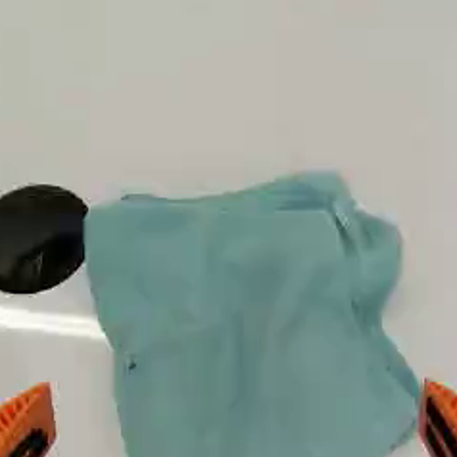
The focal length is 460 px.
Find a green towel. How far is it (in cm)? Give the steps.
Location: (265, 388)
Edges: (116, 393), (384, 336)
Span in the image = √((384 − 116)² + (393 − 336)²) = 274 px
Physical span ≈ 16.8 cm
Distance = focal length × physical span / span in the image = 460 × 16.8 / 274 = 28.2 cm
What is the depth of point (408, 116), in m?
0.373
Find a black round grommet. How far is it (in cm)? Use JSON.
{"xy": [27, 240], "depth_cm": 33.5}
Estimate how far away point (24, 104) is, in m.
0.382
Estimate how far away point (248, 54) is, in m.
0.399
